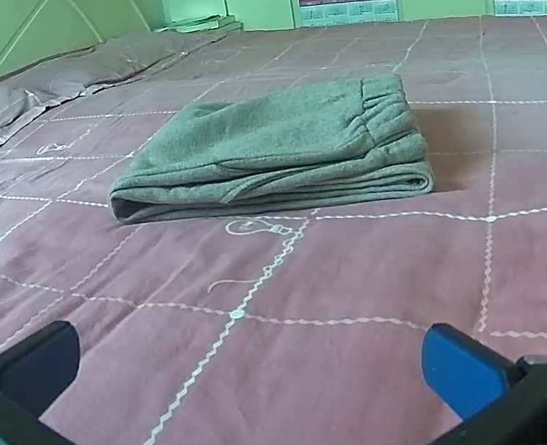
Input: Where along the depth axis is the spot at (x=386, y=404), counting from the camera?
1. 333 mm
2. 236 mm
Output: 2.
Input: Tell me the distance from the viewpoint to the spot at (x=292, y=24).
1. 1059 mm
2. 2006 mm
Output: 2.
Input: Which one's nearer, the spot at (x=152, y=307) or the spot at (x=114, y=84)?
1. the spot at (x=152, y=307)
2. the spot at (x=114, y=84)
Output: 1.
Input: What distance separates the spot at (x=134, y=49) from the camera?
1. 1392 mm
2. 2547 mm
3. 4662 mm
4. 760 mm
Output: 1.
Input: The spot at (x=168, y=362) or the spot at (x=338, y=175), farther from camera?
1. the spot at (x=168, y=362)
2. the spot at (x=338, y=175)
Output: 2.
